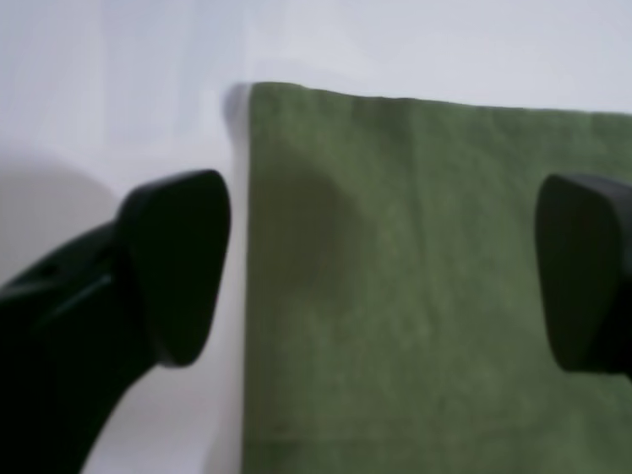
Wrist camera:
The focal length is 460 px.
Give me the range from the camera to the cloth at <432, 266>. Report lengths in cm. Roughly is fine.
15
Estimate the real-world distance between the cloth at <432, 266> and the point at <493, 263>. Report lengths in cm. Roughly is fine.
2
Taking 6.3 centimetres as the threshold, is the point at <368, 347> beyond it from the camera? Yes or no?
Yes
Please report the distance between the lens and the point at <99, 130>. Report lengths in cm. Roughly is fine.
17
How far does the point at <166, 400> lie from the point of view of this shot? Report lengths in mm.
142
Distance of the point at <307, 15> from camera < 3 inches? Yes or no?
No
